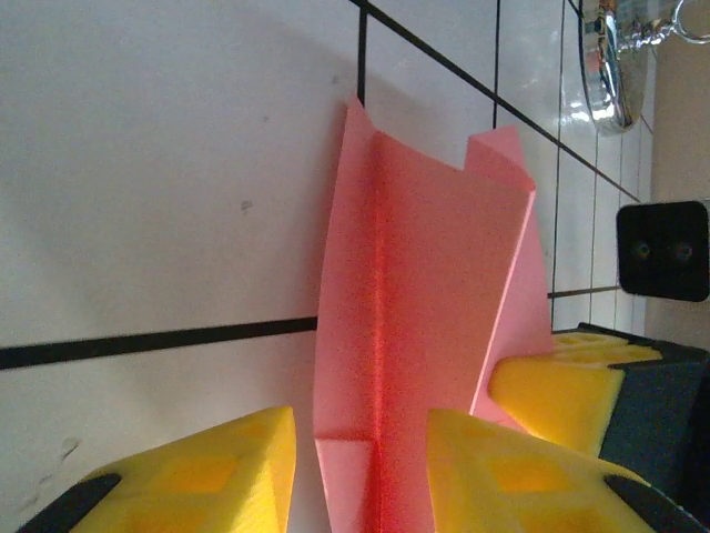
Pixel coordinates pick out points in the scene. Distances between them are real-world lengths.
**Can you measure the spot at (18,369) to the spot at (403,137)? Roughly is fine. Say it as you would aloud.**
thirteen centimetres

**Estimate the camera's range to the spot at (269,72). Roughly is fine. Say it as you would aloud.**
eleven centimetres

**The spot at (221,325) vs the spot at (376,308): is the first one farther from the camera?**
no

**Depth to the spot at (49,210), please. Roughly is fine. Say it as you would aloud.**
eight centimetres

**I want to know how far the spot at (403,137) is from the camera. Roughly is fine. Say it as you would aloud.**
sixteen centimetres

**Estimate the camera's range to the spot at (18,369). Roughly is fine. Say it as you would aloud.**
seven centimetres

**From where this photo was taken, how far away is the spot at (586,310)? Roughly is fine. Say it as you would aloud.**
thirty-six centimetres

